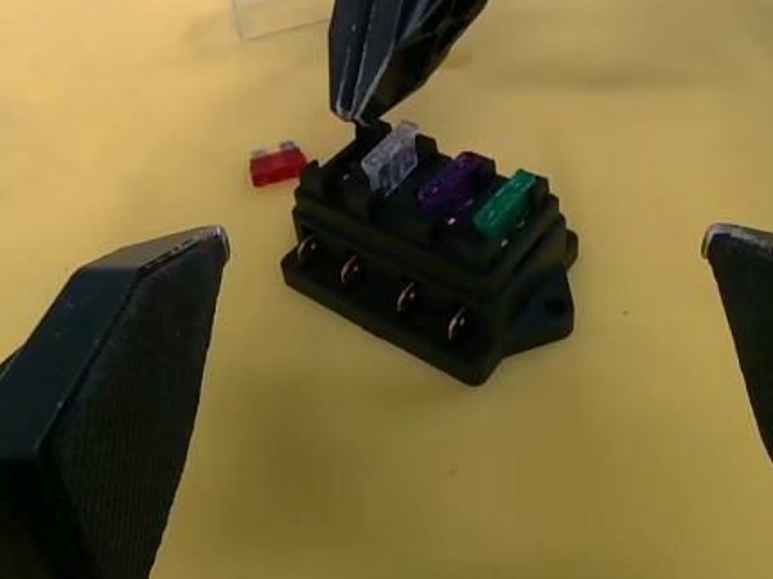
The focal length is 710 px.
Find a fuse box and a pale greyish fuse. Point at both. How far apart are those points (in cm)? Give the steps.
Fuse box: at (430, 259), depth ≈ 15.4 cm
Pale greyish fuse: at (389, 155), depth ≈ 16.2 cm
Offset in the image plane ≈ 2.5 cm
Depth offset = 16.2 − 15.4 = 0.8 cm
Straight-line distance = √(offset in the image plane² + depth offset²) = √(2.5² + 0.8²) = 2.6 cm
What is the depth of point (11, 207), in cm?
21.8
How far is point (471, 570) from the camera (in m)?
0.12
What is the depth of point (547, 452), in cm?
14.1
